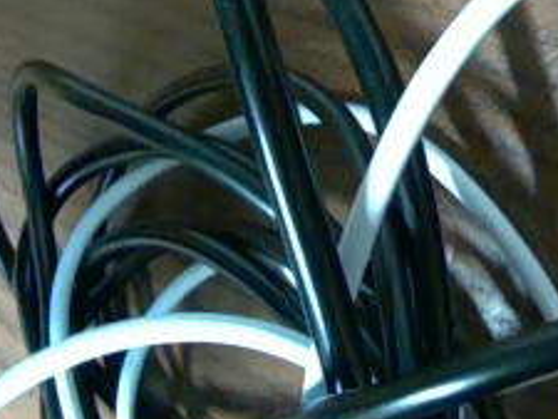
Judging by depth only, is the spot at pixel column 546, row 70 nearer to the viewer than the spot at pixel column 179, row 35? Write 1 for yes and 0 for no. 1
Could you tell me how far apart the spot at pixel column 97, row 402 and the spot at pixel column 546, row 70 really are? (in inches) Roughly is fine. 4in
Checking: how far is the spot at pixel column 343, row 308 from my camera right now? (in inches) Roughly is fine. 3in
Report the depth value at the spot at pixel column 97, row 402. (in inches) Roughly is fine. 6in
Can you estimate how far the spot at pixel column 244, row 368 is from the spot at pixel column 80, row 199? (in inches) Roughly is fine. 2in
